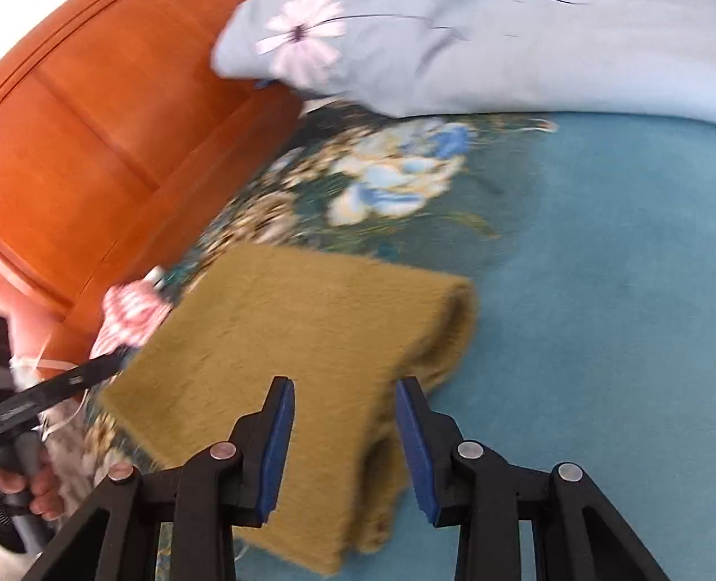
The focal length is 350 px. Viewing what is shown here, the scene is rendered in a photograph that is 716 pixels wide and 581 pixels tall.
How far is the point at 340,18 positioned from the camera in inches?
14.69

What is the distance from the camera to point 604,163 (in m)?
0.22

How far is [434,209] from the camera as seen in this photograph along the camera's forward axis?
30.3 centimetres

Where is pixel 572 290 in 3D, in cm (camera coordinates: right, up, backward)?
(13.5, 0.1, -18.6)

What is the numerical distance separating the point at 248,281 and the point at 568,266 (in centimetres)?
26.1

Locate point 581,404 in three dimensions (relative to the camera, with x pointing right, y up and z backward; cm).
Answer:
(11.8, -5.9, -14.6)

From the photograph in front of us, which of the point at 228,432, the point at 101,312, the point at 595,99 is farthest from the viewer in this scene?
the point at 101,312

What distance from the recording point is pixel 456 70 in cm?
34.2

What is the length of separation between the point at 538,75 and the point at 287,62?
13.18 inches

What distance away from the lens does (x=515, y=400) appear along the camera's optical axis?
168 mm

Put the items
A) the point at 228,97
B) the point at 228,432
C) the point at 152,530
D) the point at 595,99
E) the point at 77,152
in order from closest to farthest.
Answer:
the point at 152,530, the point at 228,432, the point at 595,99, the point at 77,152, the point at 228,97

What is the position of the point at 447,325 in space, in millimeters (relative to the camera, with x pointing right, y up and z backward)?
(51, -20, -190)

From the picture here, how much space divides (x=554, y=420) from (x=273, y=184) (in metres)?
0.51

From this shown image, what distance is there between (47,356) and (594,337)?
2.420 ft

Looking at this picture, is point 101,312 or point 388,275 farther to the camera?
point 101,312

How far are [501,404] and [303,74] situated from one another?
1.561 feet

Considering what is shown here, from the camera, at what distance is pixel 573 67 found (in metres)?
0.25

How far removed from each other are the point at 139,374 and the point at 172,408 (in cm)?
6.4

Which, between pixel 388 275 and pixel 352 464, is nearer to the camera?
pixel 352 464

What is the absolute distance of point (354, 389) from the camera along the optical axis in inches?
6.52

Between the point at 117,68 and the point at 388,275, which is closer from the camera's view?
the point at 388,275

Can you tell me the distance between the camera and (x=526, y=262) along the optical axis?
21.8 cm

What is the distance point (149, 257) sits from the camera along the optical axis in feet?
1.76
